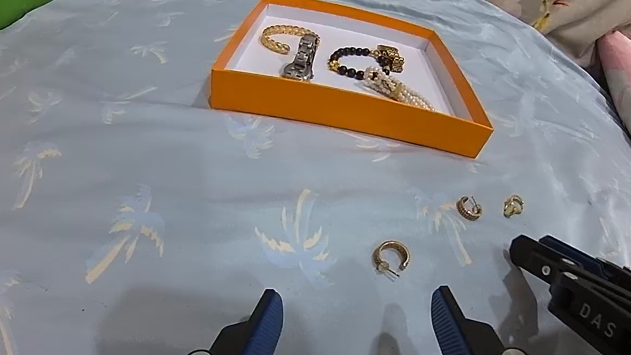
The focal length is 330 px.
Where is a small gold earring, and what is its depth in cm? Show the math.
Position in the image: (383, 266)
Endpoints: (378, 247), (404, 269)
Size in the image = sqrt((404 - 378)**2 + (269 - 247)**2) = 34 px
Real size ~ 1.8 cm
Depth = focal length * real size / size in the image = 330 * 1.8 / 34 = 17.5 cm
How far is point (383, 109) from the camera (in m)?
0.216
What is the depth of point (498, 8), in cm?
57.4
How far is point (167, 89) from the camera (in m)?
0.208
